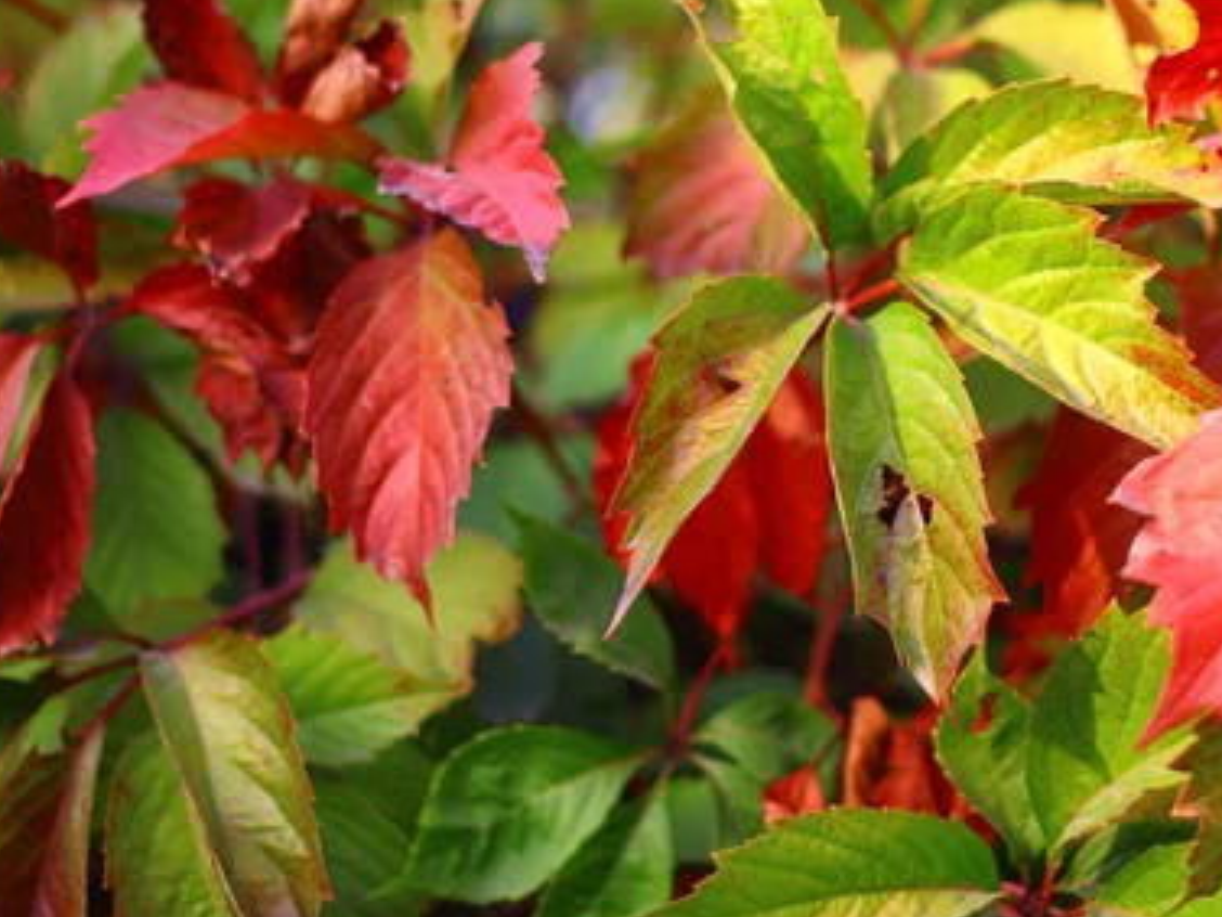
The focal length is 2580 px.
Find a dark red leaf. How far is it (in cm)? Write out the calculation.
Location: (404, 401)
Edges: (385, 573), (433, 235)
Span in the image = sqrt((433 - 385)**2 + (573 - 235)**2) = 341 px
Real span ~ 7.0 cm
Depth = focal length * real span / span in the image = 2580 * 7.0 / 341 = 53.0 cm
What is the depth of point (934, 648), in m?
0.474
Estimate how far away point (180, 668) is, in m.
0.557
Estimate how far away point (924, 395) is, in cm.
49.2
